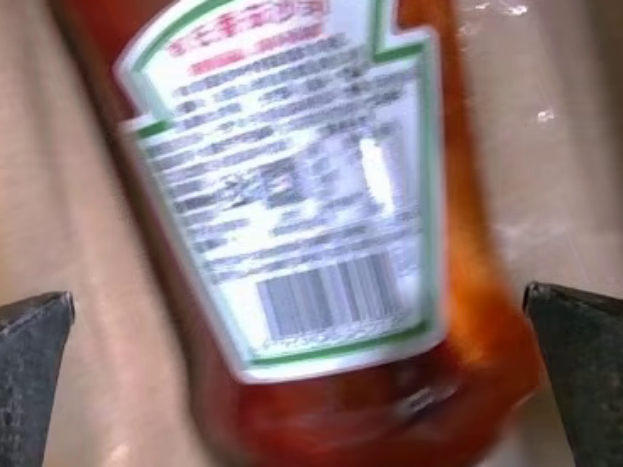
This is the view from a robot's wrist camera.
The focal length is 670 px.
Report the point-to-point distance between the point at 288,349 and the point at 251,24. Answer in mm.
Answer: Approximately 53mm.
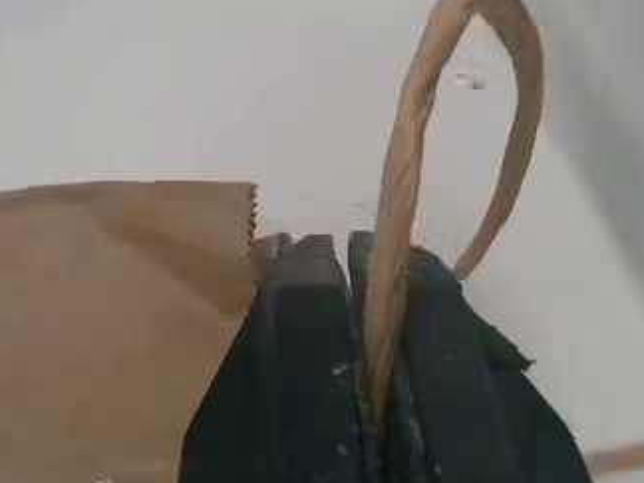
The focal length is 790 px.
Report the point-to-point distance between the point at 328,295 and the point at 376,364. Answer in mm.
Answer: Approximately 9mm.
